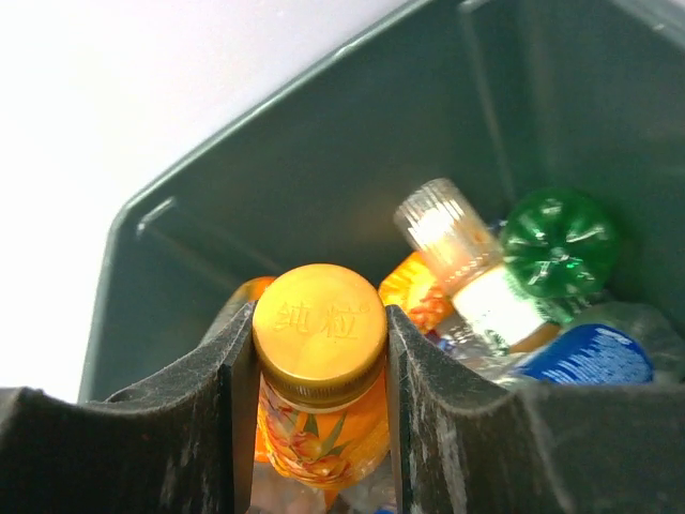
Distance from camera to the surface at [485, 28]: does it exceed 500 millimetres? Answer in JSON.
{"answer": false}
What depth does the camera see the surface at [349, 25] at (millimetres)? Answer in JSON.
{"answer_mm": 241}
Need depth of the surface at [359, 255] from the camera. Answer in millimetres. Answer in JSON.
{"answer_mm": 368}
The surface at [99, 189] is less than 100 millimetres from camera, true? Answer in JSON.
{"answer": false}
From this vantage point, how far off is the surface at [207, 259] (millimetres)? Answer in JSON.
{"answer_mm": 331}
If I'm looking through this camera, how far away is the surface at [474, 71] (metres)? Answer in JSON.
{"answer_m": 0.259}
